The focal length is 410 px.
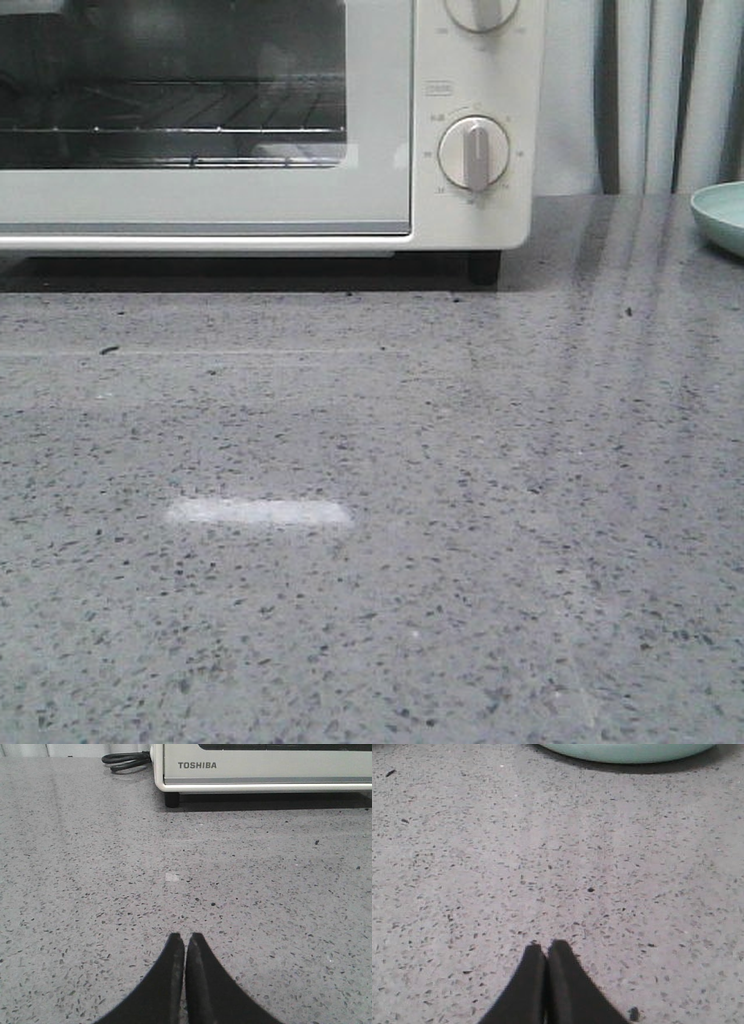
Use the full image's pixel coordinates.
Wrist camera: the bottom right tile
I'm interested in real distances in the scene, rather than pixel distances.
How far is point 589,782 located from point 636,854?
90 millimetres

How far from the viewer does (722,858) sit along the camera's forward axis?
227 millimetres

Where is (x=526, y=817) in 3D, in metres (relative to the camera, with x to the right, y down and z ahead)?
(-0.020, -0.042, 0.255)

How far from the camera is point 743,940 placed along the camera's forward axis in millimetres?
182

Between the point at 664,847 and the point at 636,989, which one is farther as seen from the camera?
the point at 664,847

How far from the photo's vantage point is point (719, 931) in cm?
18.6

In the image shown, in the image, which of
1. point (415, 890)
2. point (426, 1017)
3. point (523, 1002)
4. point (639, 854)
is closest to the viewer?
point (523, 1002)

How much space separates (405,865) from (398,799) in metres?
0.076

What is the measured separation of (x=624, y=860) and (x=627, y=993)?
0.084 meters

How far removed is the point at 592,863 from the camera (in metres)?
0.221

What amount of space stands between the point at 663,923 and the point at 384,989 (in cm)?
12.1

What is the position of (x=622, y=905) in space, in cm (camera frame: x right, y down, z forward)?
(3.1, 1.0, 19.6)

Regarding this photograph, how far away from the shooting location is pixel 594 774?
0.304 meters

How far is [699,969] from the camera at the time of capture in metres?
0.170

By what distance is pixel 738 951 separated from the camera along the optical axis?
0.178 meters

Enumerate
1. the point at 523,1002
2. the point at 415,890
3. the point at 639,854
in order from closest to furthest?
the point at 523,1002 → the point at 415,890 → the point at 639,854

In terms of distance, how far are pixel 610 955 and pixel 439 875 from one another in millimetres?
98

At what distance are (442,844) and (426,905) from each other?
5.0cm

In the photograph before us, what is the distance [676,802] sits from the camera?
0.272 meters

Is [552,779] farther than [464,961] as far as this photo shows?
Yes

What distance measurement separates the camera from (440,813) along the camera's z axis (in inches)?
10.12

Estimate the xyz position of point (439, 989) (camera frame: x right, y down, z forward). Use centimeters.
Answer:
(-4.6, 4.0, 15.9)

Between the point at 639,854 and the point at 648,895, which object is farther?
the point at 639,854
